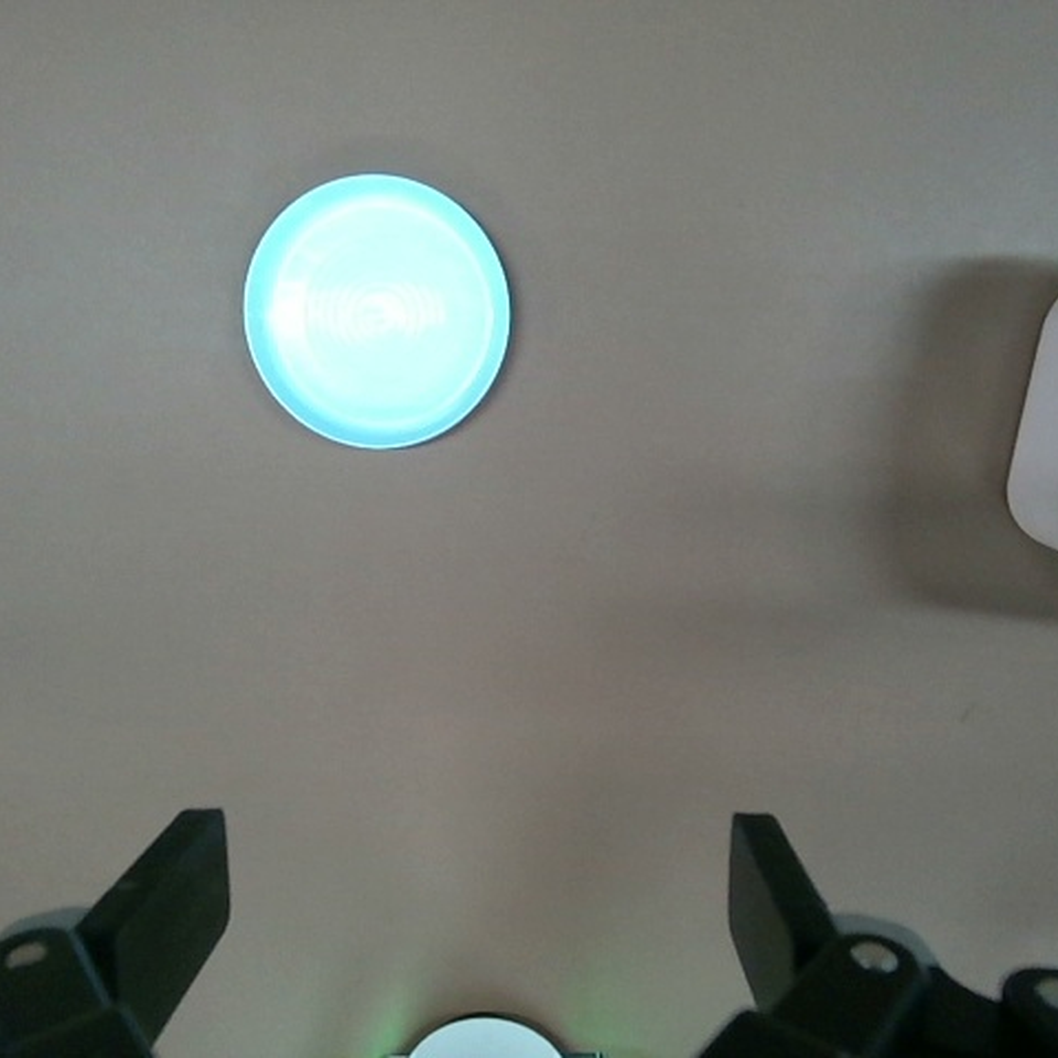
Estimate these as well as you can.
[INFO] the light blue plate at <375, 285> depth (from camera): 59.5 centimeters
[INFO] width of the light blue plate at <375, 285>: 18.2 centimeters
